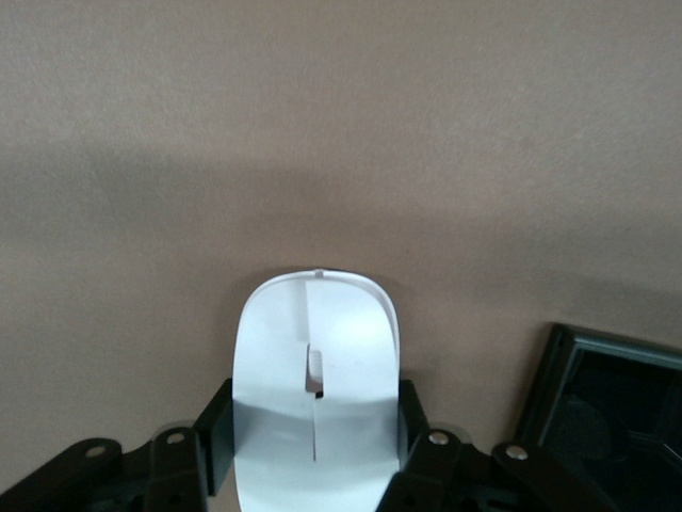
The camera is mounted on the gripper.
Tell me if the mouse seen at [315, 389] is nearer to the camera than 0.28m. Yes
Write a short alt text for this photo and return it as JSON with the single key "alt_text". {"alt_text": "A white computer mouse between black gripper fingers against a plain beige-brown surface, with a dark object at the lower right."}
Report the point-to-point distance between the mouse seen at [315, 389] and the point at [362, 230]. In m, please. The distance is about 0.055m.
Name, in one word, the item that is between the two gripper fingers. Mouse
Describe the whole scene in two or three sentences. A white computer mouse sits between the black fingers of a gripper at the bottom of the view. The surface behind it is plain and beige-brown with soft shadows. Part of a dark, square-edged object shows at the lower right.
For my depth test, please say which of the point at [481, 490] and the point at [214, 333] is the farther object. The point at [214, 333].
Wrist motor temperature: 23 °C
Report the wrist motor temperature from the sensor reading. 23 °C
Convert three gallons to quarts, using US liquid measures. Three US gallons equal 12 quarts.
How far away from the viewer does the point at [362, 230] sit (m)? It's 0.144m away.
